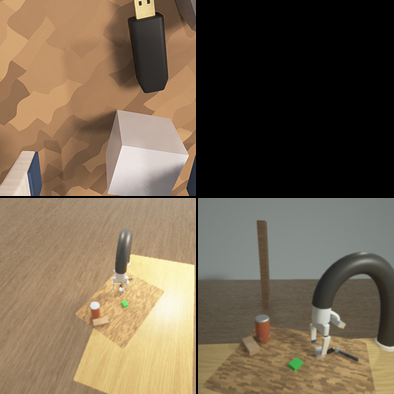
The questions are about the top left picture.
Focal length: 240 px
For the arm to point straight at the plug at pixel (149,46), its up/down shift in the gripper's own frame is 6 centimeters up.
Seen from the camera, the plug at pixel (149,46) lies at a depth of 11 centimeters.
